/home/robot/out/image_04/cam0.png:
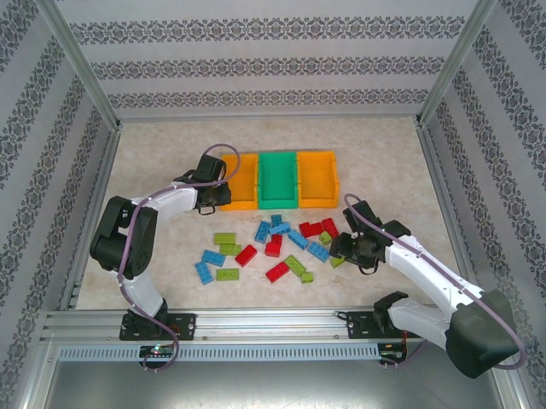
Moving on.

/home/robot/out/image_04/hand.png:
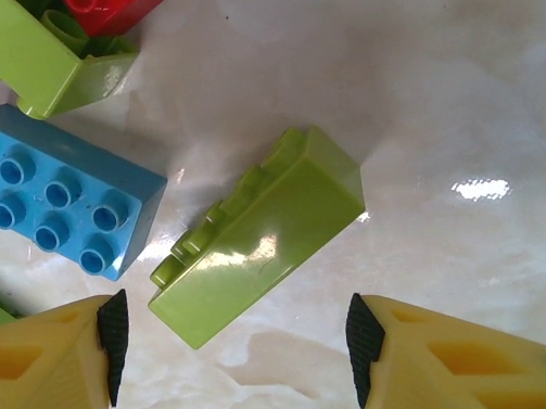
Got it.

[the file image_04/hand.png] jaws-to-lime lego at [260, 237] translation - 0.6 cm to the right, then 0.8 cm up, then 1.7 cm forward
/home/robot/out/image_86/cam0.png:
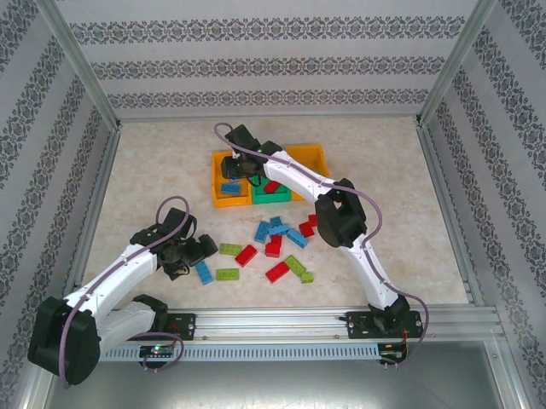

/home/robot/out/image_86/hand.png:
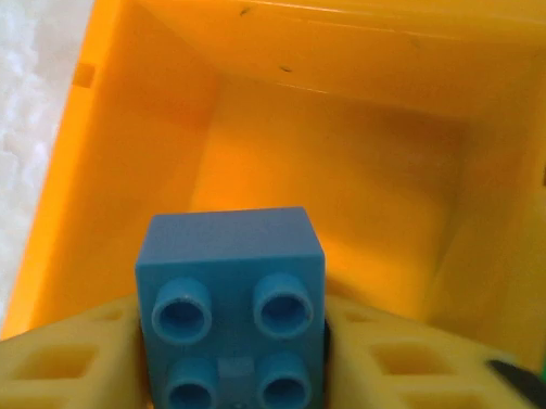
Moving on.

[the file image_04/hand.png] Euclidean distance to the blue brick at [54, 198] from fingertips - 6.8 cm
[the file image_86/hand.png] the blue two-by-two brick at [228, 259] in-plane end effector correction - 0.2 cm to the left, then 2.6 cm up
